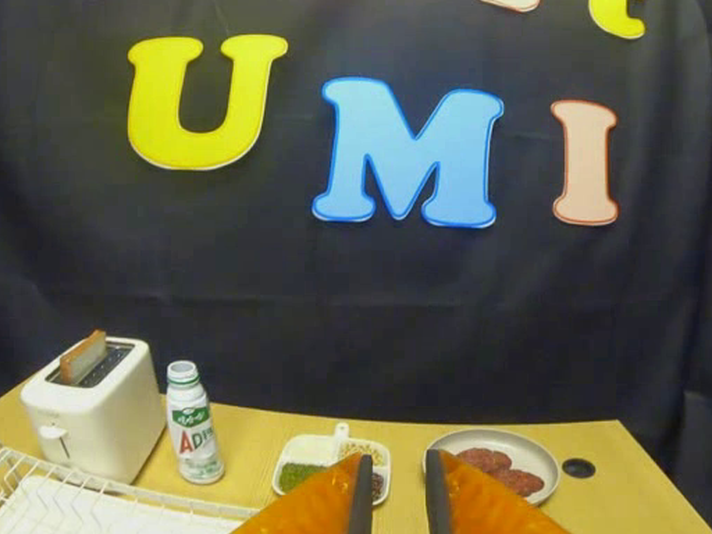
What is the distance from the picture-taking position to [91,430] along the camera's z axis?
42.8 cm

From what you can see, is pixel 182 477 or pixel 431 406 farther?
pixel 431 406

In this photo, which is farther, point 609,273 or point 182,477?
point 609,273

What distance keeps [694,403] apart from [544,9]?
3.623ft

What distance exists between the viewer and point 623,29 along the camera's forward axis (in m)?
0.798

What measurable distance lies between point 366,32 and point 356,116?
0.208 meters

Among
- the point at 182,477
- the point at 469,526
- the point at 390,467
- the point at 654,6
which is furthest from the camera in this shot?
the point at 654,6

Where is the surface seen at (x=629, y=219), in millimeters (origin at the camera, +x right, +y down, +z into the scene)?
(598, -127, 872)

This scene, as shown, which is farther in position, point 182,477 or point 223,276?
point 223,276

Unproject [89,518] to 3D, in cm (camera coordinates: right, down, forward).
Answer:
(-33.5, 33.9, 39.8)

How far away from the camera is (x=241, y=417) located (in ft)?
2.368

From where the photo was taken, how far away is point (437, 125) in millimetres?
834

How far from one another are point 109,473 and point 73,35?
0.981 metres

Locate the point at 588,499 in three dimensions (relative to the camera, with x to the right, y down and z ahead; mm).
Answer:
(318, 377, 498)

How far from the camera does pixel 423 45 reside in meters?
0.805

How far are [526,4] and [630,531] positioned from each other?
3.697 feet

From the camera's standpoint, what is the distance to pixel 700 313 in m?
0.836

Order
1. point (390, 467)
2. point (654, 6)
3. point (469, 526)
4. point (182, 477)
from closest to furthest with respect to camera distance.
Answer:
point (469, 526) < point (182, 477) < point (390, 467) < point (654, 6)

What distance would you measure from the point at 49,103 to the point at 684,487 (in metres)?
1.784

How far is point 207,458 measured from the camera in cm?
51.0

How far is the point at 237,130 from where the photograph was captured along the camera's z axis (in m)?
0.823

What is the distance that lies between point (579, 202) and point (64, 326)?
1149 mm

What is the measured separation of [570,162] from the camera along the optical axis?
2.796ft
